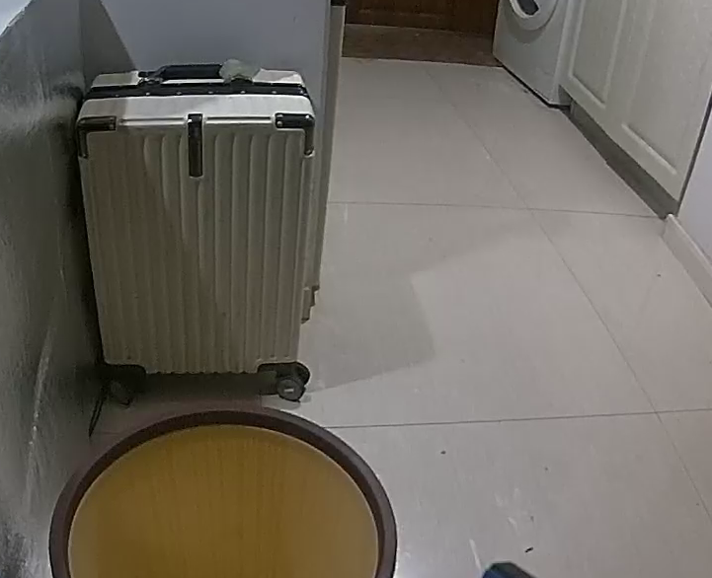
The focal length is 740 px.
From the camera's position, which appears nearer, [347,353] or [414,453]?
[414,453]

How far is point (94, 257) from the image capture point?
1.097 m

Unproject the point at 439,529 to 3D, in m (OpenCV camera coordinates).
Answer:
(0.141, 0.379, 1.127)

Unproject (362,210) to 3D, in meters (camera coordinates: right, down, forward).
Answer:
(0.020, -0.204, 1.905)

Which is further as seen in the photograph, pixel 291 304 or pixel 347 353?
pixel 347 353

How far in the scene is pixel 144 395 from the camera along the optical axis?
50.16 inches

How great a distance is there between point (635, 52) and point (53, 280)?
6.303ft

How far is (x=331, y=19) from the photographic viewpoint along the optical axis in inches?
46.36

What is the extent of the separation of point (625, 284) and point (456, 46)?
177.4 centimetres

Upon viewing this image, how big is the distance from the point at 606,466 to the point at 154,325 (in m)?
0.847

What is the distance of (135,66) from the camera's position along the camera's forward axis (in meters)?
1.151

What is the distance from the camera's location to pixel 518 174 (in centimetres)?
220.3

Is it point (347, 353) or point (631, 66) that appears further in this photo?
point (631, 66)

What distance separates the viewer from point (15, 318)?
0.674m

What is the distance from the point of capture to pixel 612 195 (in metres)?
2.173

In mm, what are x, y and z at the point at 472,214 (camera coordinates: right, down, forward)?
(314, -202, 1956)

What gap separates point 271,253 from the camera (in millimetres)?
1145

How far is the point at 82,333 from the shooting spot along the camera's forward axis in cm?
107.8

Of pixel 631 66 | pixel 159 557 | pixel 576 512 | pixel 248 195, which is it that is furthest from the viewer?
pixel 631 66

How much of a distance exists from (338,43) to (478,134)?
4.109 ft

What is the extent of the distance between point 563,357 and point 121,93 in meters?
1.013

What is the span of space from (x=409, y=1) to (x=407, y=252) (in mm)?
1868

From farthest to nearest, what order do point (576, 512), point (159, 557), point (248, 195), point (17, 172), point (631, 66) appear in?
point (631, 66) > point (576, 512) > point (248, 195) > point (17, 172) > point (159, 557)
